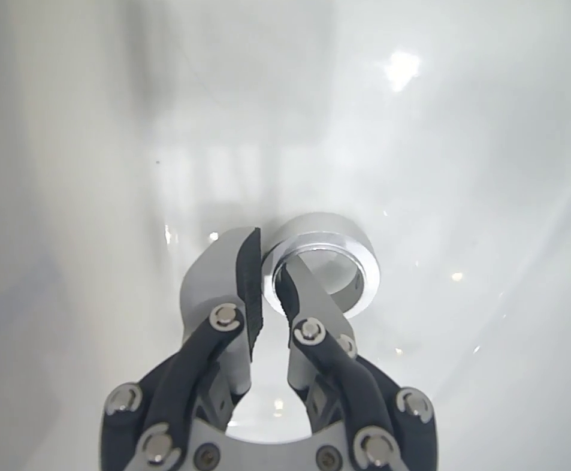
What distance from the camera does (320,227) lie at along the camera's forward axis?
11.8 centimetres

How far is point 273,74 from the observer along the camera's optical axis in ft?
0.33

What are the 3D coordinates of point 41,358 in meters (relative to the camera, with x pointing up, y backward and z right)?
(-0.076, -0.157, -0.151)

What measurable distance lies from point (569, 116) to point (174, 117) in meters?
0.15

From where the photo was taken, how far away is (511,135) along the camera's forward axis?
0.11 m

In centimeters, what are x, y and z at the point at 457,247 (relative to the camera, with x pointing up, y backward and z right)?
(-0.6, -13.5, 7.9)

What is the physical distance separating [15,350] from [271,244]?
0.580 ft

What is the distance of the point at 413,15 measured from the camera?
93mm

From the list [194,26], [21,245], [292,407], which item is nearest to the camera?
[194,26]

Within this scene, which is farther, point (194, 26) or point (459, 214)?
point (459, 214)

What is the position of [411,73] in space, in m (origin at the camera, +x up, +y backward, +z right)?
(0.054, -0.101, 0.042)

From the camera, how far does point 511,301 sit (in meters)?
0.15

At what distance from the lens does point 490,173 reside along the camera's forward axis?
11.7cm

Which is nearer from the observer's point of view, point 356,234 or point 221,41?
point 221,41

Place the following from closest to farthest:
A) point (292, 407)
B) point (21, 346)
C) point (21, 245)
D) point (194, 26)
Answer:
point (194, 26) → point (21, 245) → point (21, 346) → point (292, 407)

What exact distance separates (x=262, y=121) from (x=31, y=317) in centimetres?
16.2

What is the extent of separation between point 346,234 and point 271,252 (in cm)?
3.2

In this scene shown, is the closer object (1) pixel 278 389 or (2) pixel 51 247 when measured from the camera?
(2) pixel 51 247

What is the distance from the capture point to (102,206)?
0.12m

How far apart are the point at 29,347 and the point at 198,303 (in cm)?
15.1

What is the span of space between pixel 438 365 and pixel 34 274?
23.3cm

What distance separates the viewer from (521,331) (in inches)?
6.41

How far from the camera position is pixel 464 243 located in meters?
0.13
